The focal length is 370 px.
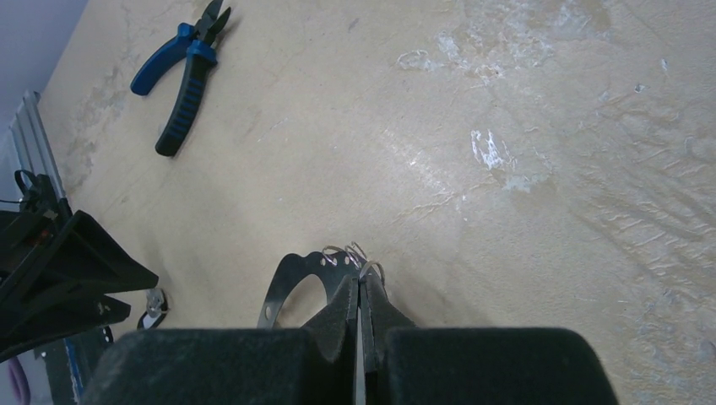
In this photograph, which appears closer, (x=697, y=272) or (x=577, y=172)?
(x=697, y=272)

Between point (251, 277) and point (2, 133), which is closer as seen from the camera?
point (251, 277)

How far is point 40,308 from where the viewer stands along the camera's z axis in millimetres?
210

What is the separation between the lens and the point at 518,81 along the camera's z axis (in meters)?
0.196

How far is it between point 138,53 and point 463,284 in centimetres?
45.0

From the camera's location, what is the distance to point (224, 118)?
322 mm

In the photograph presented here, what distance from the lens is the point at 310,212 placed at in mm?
255

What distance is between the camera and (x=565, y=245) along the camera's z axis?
173 mm

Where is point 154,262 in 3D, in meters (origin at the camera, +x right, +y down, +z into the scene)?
(-0.197, 0.052, 0.342)

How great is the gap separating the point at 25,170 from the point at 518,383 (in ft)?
2.397

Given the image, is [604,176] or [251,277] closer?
[604,176]

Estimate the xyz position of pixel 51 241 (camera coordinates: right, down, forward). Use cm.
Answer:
(-20.1, 2.2, 23.3)

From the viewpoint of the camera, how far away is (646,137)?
0.163m

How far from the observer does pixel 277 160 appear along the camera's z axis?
0.917 ft

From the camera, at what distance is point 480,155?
0.200 meters

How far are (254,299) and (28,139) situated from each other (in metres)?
0.549

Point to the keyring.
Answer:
[378, 266]

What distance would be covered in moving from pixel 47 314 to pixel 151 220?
123 millimetres
